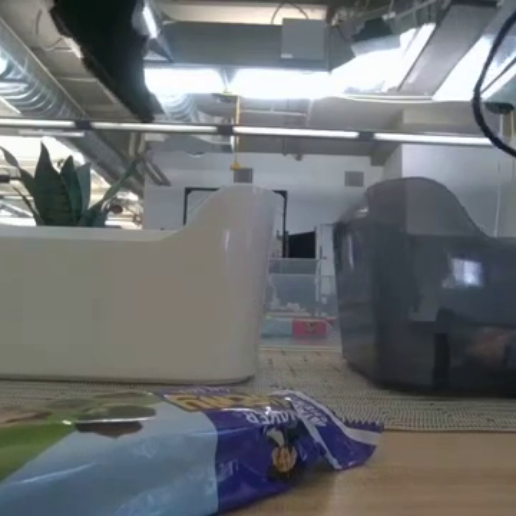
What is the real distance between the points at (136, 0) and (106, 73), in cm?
5.6
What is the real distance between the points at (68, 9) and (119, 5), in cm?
3.5
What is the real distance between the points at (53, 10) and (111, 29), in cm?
3.9
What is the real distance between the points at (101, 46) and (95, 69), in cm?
6.2
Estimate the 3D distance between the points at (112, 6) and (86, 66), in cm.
7.9
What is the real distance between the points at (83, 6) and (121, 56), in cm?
3.7
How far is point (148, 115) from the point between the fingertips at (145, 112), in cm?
2.0
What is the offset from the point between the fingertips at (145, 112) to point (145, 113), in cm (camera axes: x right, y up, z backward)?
-0.5, 0.5, -1.9
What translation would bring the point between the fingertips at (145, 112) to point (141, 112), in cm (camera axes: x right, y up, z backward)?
-0.9, 0.6, -1.8
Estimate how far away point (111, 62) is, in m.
0.33
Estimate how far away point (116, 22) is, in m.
0.33
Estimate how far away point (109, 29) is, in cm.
33.0
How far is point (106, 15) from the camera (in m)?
0.33
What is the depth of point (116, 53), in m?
0.33
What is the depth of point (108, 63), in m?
0.33
